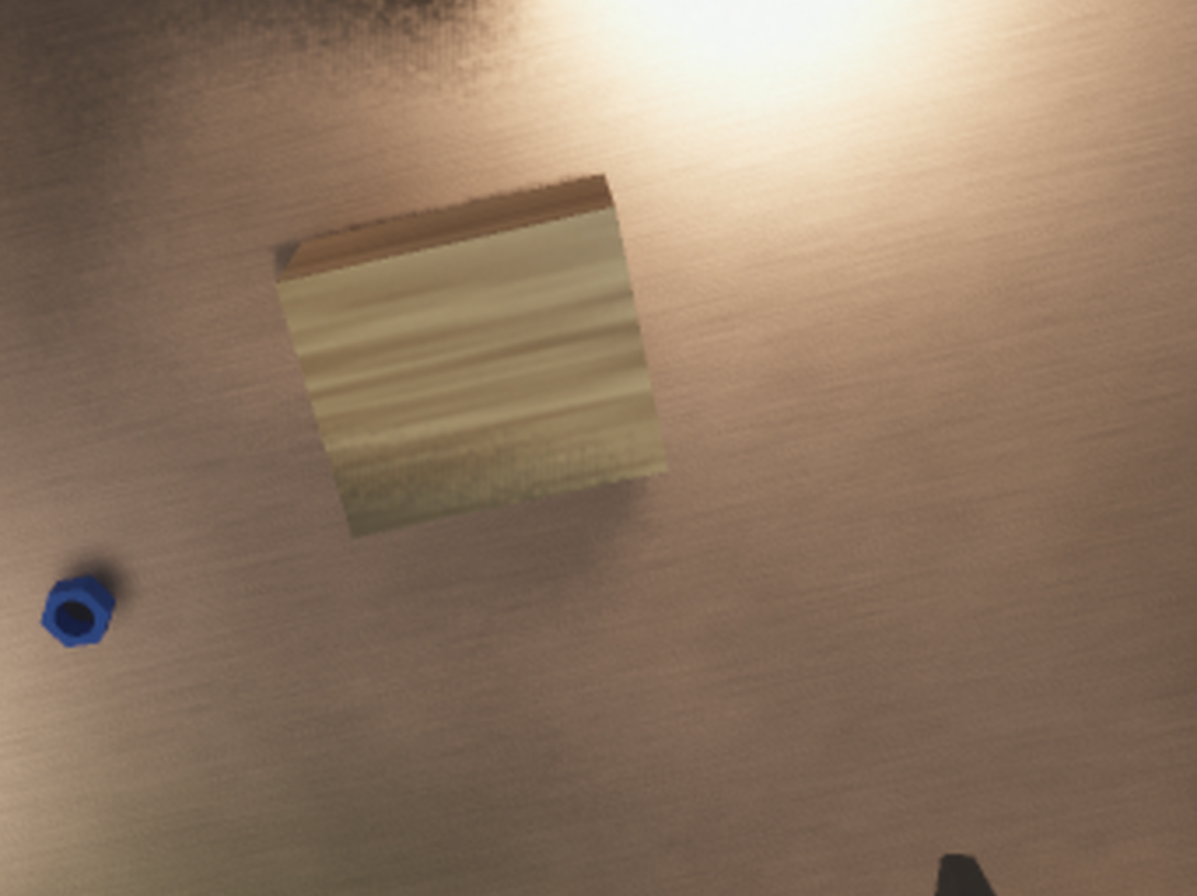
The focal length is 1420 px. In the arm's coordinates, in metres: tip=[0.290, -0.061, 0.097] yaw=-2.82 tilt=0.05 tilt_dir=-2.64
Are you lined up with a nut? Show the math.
Nut: at (68, 624)
Where the gripper would land: (480, 449)
Error right in the image ≈ -0.065 m
Error up in the image ≈ -0.029 m
Image right, in the arm's axes = (cos(yaw), sin(yaw)) = (cos(-2.82), sin(-2.82)) = (-0.949, -0.316)
Image up, in the arm's axes = (-sin(yaw), cos(yaw)) = (0.316, -0.949)
Move = error right × image right + error up × image up = -0.065 × (-0.949, -0.316) + (-0.029) × (0.316, -0.949) = (0.053, 0.048) m
Target = tip + move = (0.290, -0.061) + (0.053, 0.048) = (0.343, -0.013) m
Distance to move = √(0.053² + 0.048²) = 0.072 m
Lined up (within 0.02 m)? 0.072 ≥ 0.02, so no
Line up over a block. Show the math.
Block: at (474, 355)
Where the gripper would land: (480, 449)
Error right in the image ≈ 0.000 m
Error up in the image ≈ 0.022 m
Image right, in the arm's axes = (cos(yaw), sin(yaw)) = (cos(-2.82), sin(-2.82)) = (-0.949, -0.316)
Image up, in the arm's axes = (-sin(yaw), cos(yaw)) = (0.316, -0.949)
Move = error right × image right + error up × image up = 0.000 × (-0.949, -0.316) + 0.022 × (0.316, -0.949) = (0.007, -0.021) m
Target = tip + move = (0.290, -0.061) + (0.007, -0.021) = (0.297, -0.082) m
Distance to move = √(0.007² + (-0.021)²) = 0.022 m
Lined up already (within 0.02 m)? 0.022 ≥ 0.02, so no
